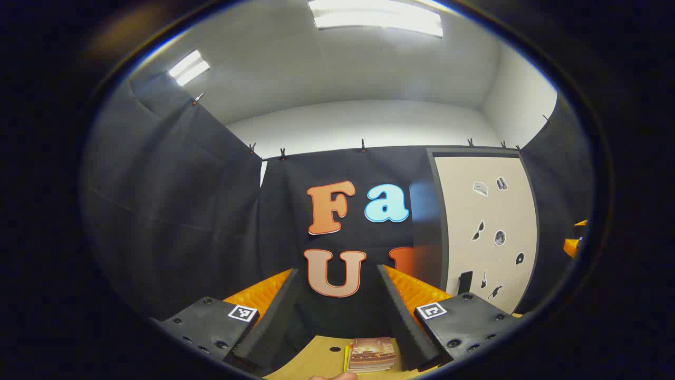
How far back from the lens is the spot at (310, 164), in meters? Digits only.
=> 1.07
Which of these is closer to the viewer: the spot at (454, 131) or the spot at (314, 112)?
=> spot at (454, 131)
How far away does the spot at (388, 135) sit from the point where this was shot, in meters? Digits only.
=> 1.58
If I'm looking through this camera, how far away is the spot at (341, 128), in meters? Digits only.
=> 1.72
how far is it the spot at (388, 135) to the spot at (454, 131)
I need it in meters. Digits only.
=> 0.84
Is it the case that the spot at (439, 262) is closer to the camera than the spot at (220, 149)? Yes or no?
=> yes
